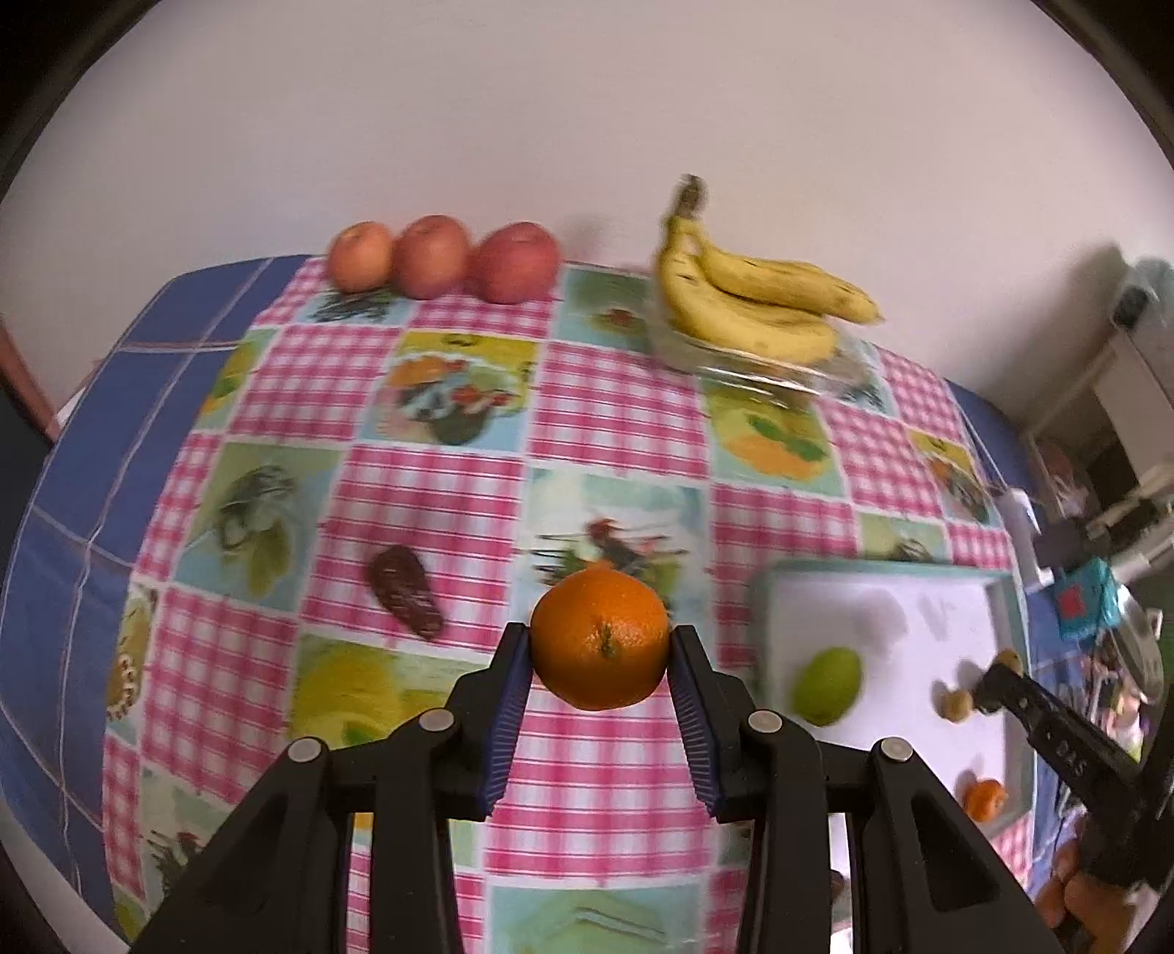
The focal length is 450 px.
Operator: Under the rule 'ignore the small orange at <596, 627> unless it is the farther of it and the green fruit at <825, 690> from the lens', is the small orange at <596, 627> ignored?
Robot: yes
Operator: If the small orange at <596, 627> and the green fruit at <825, 690> swapped places, would the small orange at <596, 627> end up closer to the camera than it is now?
Robot: no
Operator: If I tell you to grab whichever is farther right in the image, which do you take, the green fruit at <825, 690> or the small orange at <596, 627>?
Robot: the green fruit
Operator: If the image is given a quarter turn clockwise, would the green fruit at <825, 690> end up below or above the small orange at <596, 627>?
Robot: below
Operator: If this photo were cut into a left photo and a right photo, which one, left or right, would the white tray at <927, 627> mostly fit into?
Robot: right
